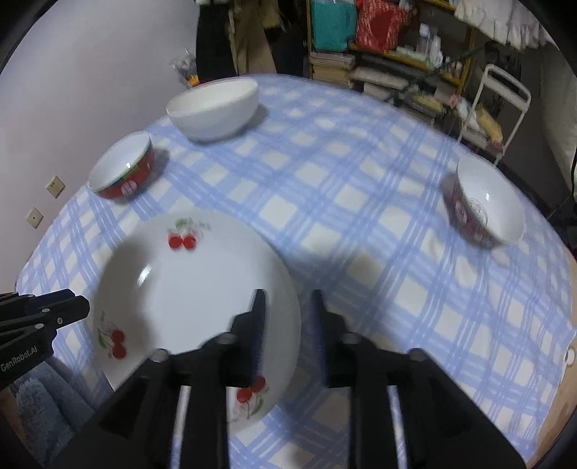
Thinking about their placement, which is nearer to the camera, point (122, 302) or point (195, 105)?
point (122, 302)

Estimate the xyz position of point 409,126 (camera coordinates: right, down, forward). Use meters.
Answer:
(0.200, -0.185, 0.291)

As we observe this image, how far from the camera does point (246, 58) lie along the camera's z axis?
789 mm

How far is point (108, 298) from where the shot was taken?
0.503 feet

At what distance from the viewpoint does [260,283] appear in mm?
169

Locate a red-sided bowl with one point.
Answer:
(123,173)

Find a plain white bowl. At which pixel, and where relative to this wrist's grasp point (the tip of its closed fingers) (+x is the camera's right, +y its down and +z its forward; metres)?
(213, 108), offset (-0.087, -0.188, 0.086)

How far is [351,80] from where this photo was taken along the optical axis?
31.02 inches

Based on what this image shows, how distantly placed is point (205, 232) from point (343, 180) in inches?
5.97

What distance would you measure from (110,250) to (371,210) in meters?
0.305

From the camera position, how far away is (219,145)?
27.6 centimetres

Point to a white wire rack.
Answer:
[506, 91]

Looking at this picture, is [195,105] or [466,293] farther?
[195,105]

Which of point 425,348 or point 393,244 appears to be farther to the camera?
point 393,244

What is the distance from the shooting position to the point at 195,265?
0.189m

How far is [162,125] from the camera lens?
14.05 inches

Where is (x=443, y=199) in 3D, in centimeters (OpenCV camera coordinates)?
(18.6, -4.8, 21.5)

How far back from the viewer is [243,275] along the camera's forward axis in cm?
17.7

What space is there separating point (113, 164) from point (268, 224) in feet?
0.881

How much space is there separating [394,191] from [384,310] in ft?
0.430
